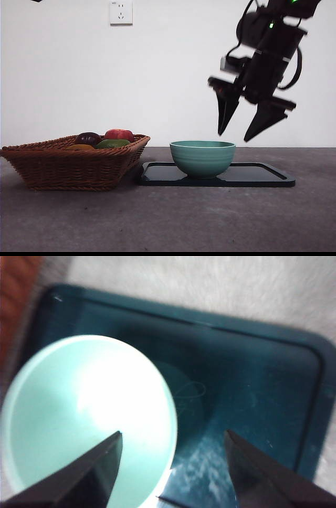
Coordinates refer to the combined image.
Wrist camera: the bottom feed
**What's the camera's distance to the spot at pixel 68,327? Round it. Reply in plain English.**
The distance between the lens and the spot at pixel 68,327 is 22cm.

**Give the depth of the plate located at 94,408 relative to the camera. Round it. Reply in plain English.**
The depth of the plate located at 94,408 is 20cm.

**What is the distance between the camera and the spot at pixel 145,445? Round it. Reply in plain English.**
Along the camera's viewing axis, the spot at pixel 145,445 is 19cm out.

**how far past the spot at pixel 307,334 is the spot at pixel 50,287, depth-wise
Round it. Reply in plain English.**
The additional distance from the camera to the spot at pixel 50,287, beyond the spot at pixel 307,334, is 6cm.

